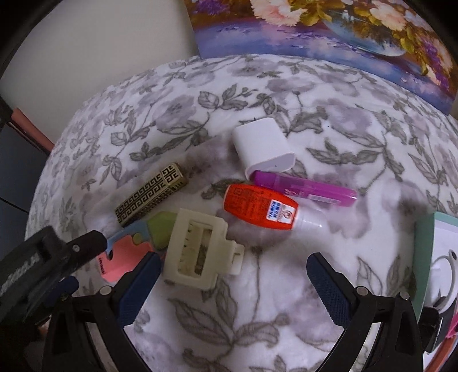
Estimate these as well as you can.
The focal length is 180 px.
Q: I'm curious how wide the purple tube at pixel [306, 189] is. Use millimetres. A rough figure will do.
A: 14
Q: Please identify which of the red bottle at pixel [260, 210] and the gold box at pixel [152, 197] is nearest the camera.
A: red bottle
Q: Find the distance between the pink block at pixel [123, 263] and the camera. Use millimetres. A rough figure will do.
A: 123
